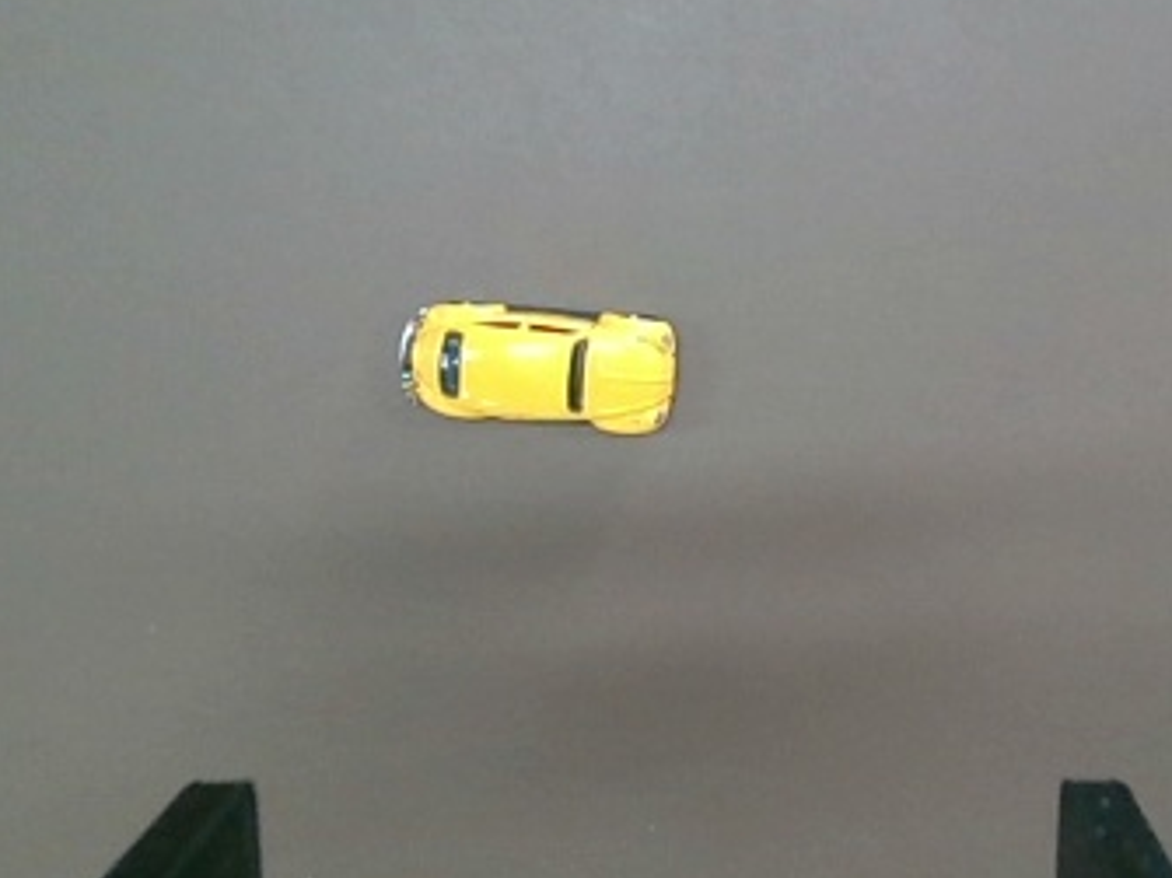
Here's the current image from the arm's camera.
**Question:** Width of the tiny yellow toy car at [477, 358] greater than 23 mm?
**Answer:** Yep.

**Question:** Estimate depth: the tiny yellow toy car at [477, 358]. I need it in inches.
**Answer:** 20.8

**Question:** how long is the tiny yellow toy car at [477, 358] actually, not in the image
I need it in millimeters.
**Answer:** 110

